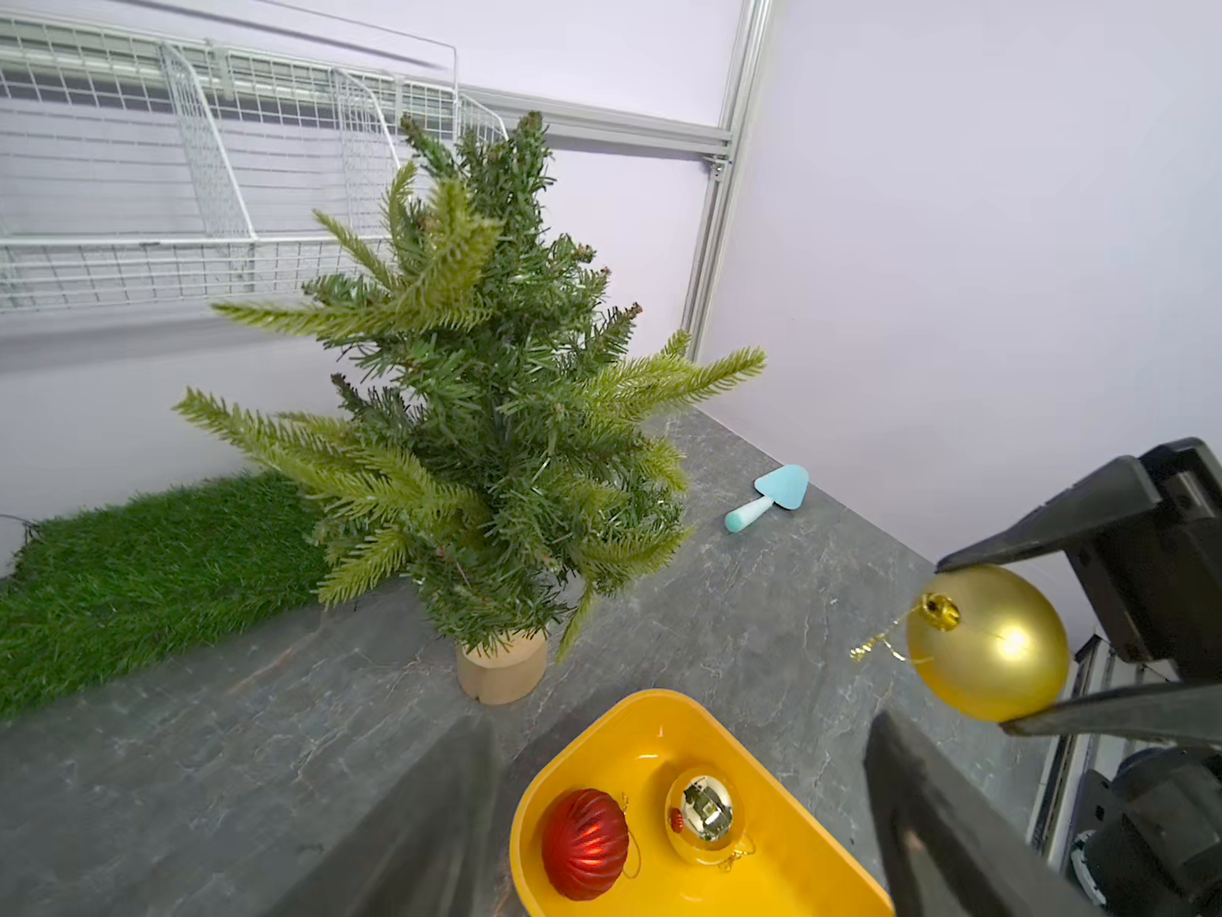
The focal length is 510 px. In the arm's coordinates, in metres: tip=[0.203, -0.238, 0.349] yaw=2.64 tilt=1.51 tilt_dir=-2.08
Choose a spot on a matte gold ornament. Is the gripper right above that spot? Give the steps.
Matte gold ornament: at (987, 639)
Where the gripper would land: below the picture
Gap right in the picture ≈ 0.117 m
Gap up in the picture ≈ 0.067 m
Picture right, in the arm's axes = (cos(yaw), sin(yaw)) = (cos(2.64), sin(2.64)) = (-0.877, 0.481)
Picture up, in the arm's axes = (-sin(yaw), cos(yaw)) = (-0.481, -0.877)
Move = gap right × picture right + gap up × picture up = 0.117 × (-0.877, 0.481) + 0.067 × (-0.481, -0.877) = (-0.135, -0.002) m
Target = tip + move = (0.203, -0.238) + (-0.135, -0.002) = (0.068, -0.240) m
Distance to move = √((-0.135)² + (-0.002)²) = 0.135 m
Lined up (within 0.02 m)? 0.135 ≥ 0.02, so no
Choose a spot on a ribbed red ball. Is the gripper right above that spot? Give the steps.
Ribbed red ball: at (584, 843)
Where the gripper would land: below the picture
Gap right in the picture ≈ -0.005 m
Gap up in the picture ≈ 0.107 m
Picture right, in the arm's axes = (cos(yaw), sin(yaw)) = (cos(2.64), sin(2.64)) = (-0.877, 0.481)
Picture up, in the arm's axes = (-sin(yaw), cos(yaw)) = (-0.481, -0.877)
Move = gap right × picture right + gap up × picture up = -0.005 × (-0.877, 0.481) + 0.107 × (-0.481, -0.877) = (-0.047, -0.096) m
Target = tip + move = (0.203, -0.238) + (-0.047, -0.096) = (0.156, -0.334) m
Distance to move = √((-0.047)² + (-0.096)²) = 0.107 m
Lined up (within 0.02 m)? 0.107 ≥ 0.02, so no
